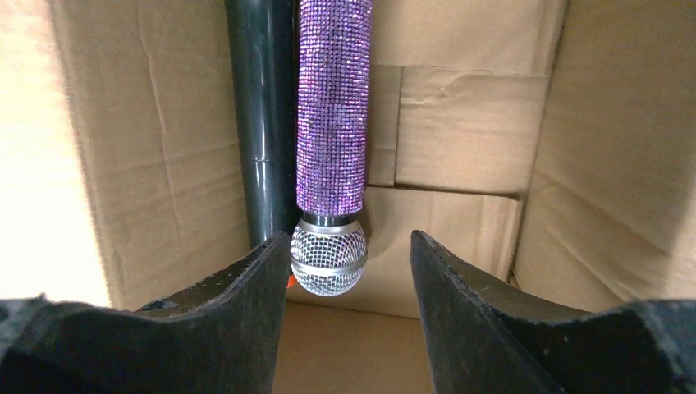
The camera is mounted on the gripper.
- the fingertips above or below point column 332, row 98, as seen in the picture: below
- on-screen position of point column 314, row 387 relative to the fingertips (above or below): below
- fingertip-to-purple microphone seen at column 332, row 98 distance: 8.2 centimetres
